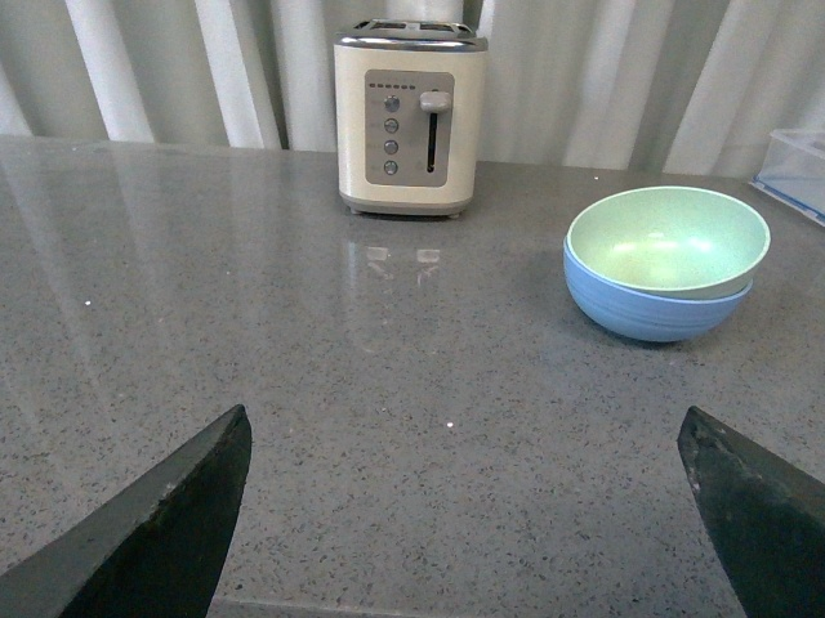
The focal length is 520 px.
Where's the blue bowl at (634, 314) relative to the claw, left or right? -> right
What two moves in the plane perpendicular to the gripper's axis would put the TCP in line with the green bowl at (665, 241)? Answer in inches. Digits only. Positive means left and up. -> [-8.2, -3.7]
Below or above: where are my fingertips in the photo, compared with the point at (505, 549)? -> above
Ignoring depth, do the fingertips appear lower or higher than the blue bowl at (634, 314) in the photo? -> lower
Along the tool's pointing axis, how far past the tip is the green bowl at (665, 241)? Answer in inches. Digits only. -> 13.1
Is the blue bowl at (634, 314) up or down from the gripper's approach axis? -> down
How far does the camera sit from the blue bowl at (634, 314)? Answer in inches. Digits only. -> 14.2
